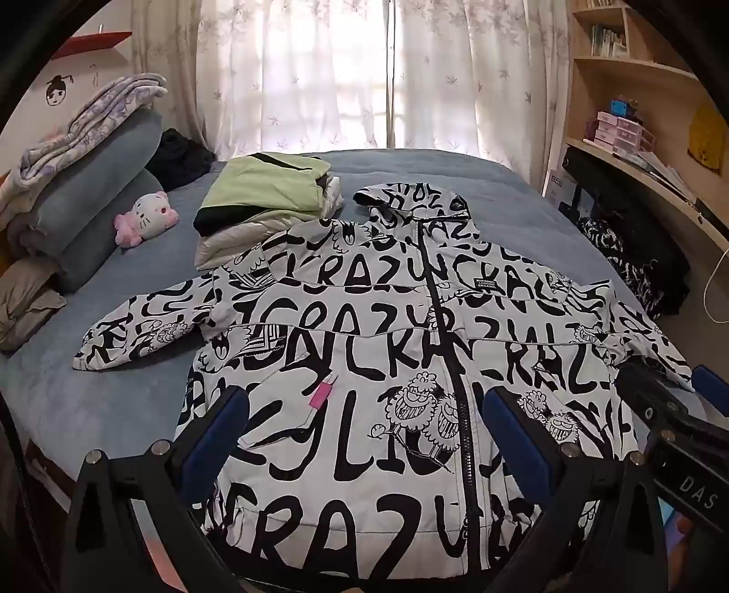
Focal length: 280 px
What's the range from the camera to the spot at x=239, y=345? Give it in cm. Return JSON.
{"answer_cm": 36.6}
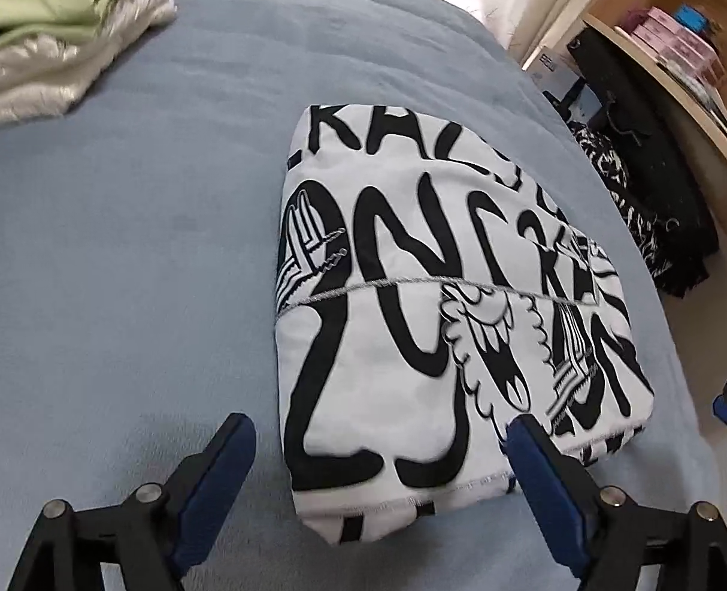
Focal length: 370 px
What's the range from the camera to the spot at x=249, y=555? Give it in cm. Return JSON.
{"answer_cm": 14.6}
